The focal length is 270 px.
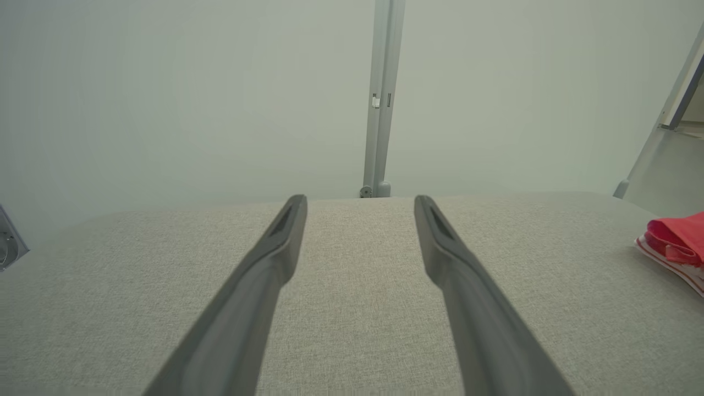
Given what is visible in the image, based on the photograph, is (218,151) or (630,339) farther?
(218,151)

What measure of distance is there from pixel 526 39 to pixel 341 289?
78.9 cm

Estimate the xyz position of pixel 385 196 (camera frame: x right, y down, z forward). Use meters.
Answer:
(0.103, 0.024, 0.830)

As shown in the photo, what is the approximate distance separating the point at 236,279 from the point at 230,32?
657 mm

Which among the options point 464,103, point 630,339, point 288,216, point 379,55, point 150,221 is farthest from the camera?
point 464,103

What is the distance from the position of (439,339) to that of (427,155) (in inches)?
24.48

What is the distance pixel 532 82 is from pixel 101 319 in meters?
0.992

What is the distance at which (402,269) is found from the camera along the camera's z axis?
314 mm

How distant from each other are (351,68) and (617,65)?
0.796 metres

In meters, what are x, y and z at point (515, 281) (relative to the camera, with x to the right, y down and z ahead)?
(0.188, 0.107, 0.304)

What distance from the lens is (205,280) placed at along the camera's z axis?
0.940 feet

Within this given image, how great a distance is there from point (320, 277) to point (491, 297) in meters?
0.254

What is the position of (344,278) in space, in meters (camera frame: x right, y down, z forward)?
(-0.009, 0.099, 0.298)

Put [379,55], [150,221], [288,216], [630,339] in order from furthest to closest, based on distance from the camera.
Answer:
[379,55] > [150,221] > [630,339] > [288,216]

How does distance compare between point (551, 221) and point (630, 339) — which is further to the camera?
point (551, 221)

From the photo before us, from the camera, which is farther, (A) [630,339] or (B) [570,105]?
(B) [570,105]

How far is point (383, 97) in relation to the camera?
696mm

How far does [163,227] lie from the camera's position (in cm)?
37.4

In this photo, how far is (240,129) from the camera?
664 mm

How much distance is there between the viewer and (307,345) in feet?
0.758

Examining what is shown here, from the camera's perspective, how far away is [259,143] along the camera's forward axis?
2.258 feet

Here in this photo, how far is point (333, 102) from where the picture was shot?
0.671 m

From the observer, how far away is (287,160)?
2.366 ft
